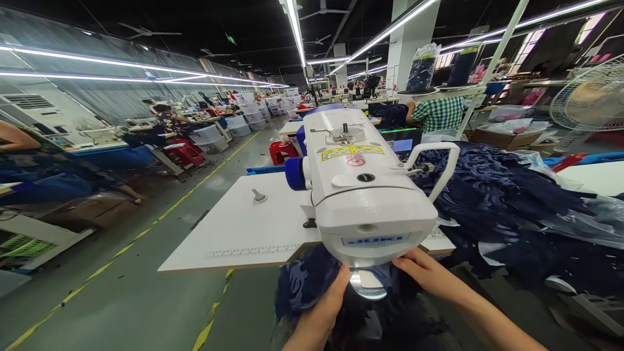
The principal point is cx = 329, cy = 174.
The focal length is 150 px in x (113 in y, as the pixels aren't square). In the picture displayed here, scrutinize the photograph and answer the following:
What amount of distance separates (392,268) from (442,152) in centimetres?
46.5

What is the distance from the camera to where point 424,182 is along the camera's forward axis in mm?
439

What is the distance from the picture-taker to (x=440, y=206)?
376 millimetres

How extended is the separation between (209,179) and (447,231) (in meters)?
3.203

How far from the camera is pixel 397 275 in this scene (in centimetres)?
23.9

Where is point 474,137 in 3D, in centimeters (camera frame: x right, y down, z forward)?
(169.9, -57.2, 180.8)

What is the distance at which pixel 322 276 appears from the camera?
21.4cm

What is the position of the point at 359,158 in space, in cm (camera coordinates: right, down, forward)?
(2.6, -1.9, 14.0)

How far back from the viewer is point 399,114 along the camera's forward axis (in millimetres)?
1658

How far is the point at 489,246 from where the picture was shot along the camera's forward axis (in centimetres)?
34.1

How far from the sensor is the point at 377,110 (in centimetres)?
169.6

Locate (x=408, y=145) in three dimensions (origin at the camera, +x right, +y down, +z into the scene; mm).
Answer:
(204, -99, 404)

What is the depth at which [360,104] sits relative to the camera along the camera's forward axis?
2.095m

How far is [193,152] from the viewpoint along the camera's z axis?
3654 millimetres
